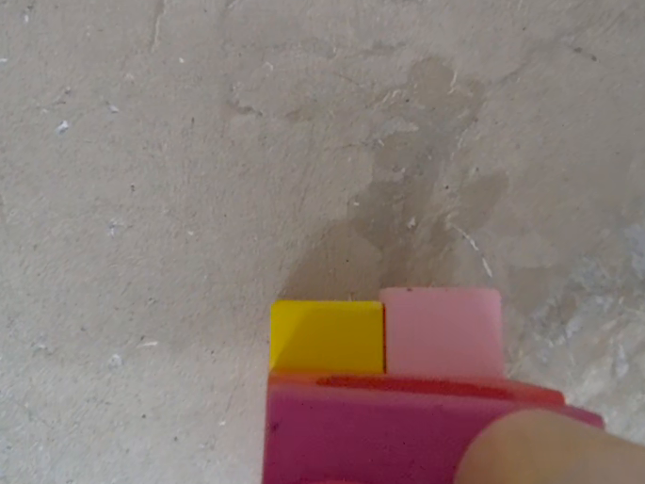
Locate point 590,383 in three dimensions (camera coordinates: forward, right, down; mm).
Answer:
(189, 79, 39)

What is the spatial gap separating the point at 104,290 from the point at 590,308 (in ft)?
0.471

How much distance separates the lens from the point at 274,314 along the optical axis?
16.0cm

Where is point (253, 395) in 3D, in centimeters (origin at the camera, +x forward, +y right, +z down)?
(18.5, -2.0, 4.1)

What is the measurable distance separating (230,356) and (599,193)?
0.395 feet

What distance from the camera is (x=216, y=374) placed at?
0.185m

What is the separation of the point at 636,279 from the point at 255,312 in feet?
0.376

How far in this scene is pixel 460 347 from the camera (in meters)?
0.159

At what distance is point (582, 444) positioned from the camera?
0.292 ft

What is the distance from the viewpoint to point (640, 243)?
19.3 centimetres

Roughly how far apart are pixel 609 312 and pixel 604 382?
1.9cm

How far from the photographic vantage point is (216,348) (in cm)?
18.6

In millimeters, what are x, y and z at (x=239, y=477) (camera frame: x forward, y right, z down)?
(183, -23, 62)

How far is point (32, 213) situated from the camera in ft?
0.612

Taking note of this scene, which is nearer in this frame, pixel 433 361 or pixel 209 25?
pixel 433 361

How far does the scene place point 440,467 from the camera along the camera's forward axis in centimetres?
11.3

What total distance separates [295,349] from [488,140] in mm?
87

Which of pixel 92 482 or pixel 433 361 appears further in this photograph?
pixel 92 482

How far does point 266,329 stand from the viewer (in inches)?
7.35

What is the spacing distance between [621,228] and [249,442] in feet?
0.413
